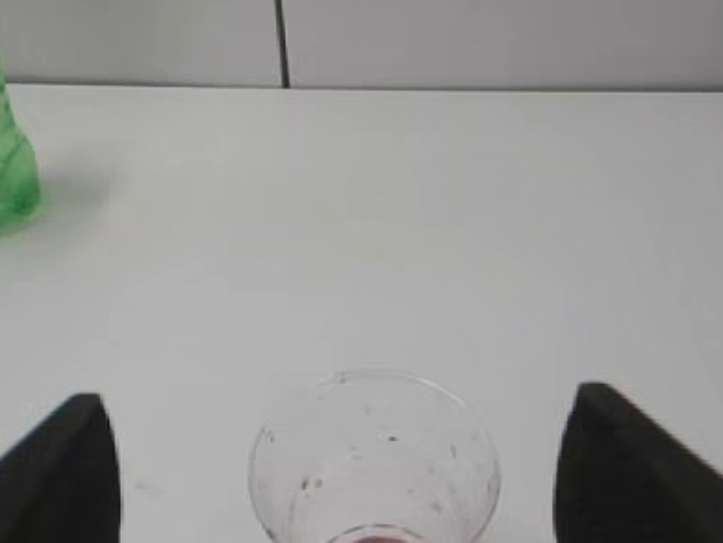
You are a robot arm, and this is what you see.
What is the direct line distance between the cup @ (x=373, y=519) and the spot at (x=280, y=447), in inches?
3.4
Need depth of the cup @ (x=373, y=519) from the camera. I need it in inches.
13.9
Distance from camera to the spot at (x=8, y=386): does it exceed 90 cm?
no
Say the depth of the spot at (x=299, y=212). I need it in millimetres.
483
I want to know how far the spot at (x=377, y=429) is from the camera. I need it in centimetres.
30.7
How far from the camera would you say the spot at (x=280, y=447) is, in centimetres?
28.4
